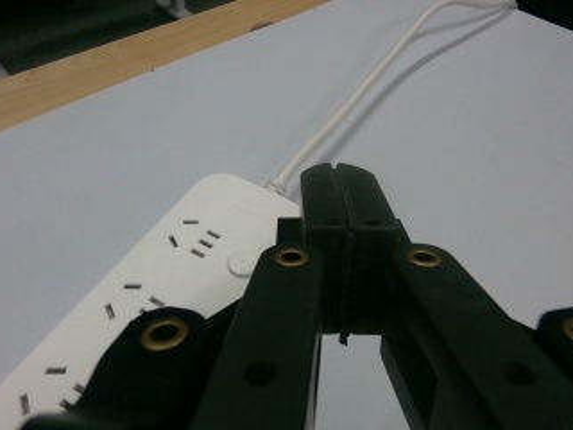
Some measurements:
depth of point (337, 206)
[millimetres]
90 millimetres
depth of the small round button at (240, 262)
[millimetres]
183 millimetres
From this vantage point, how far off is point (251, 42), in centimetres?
37.6 centimetres
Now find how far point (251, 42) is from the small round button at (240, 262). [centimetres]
27.1 centimetres
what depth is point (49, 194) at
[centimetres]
24.6 centimetres
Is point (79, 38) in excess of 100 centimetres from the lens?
Yes
